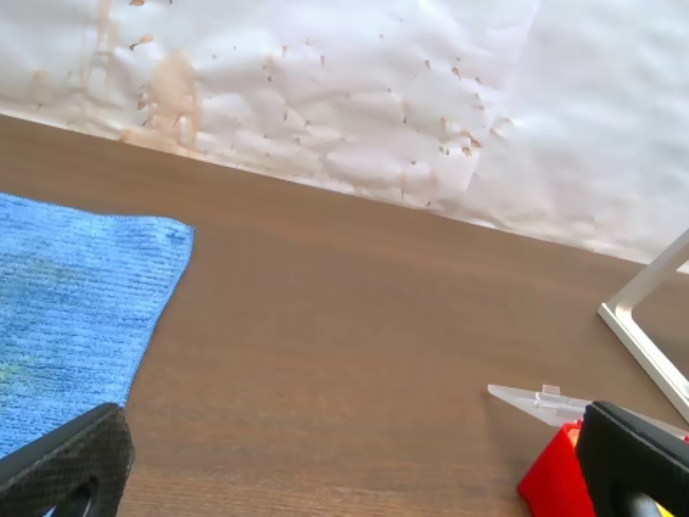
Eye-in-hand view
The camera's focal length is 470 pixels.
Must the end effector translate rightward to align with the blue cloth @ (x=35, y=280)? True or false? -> False.
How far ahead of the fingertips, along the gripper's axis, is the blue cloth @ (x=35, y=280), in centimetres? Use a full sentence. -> Looking down the gripper's axis, the fingertips are behind the blue cloth @ (x=35, y=280) by 20.0 centimetres.
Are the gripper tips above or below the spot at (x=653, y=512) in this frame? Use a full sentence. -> The gripper tips appear above the spot at (x=653, y=512) in the frame.
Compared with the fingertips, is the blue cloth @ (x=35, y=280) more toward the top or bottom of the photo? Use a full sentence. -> The blue cloth @ (x=35, y=280) is nearer the top of the photo than the fingertips.
